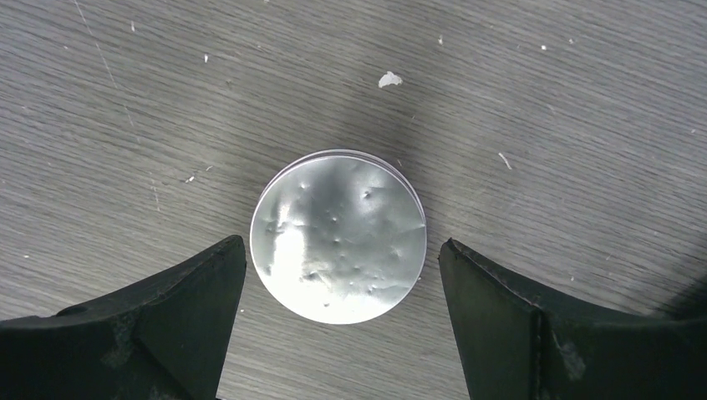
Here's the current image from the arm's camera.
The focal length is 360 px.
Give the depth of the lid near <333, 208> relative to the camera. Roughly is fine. approx. 16cm
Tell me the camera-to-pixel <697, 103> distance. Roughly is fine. approx. 16cm
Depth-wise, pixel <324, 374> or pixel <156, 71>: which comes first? pixel <156, 71>
